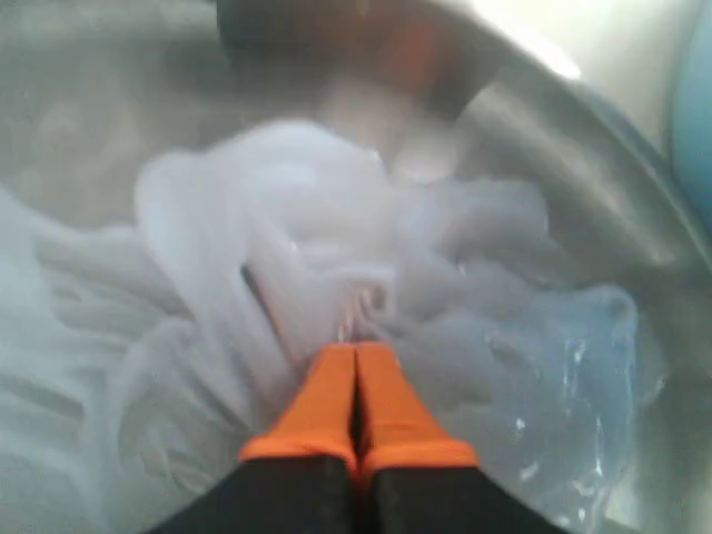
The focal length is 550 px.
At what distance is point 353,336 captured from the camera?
121mm

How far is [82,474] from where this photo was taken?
0.117 metres

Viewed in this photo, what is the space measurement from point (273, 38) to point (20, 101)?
0.046 m

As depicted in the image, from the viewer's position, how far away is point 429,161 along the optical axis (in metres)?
0.116

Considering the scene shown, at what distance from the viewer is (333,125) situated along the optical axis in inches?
4.37

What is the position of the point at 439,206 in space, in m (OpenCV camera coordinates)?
(0.019, -0.008, 0.118)

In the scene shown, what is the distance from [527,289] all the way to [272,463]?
7.6 cm

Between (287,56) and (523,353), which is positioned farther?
(523,353)

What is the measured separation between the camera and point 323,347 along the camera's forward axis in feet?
0.380

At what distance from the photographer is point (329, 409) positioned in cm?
8.8

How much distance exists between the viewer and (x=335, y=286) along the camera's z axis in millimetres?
118

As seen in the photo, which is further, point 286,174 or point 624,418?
point 624,418

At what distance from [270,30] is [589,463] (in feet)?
0.410

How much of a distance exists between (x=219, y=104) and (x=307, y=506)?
0.075 meters

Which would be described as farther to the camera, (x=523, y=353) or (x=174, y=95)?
(x=523, y=353)

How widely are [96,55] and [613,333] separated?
125mm

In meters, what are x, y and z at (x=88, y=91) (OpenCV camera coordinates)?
(-0.048, -0.027, 0.100)

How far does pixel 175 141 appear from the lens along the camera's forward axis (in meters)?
0.106

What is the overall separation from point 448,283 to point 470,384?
0.083ft

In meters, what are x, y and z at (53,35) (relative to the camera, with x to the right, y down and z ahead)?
(-0.052, -0.036, 0.096)

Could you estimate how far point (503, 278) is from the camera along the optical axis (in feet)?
0.410
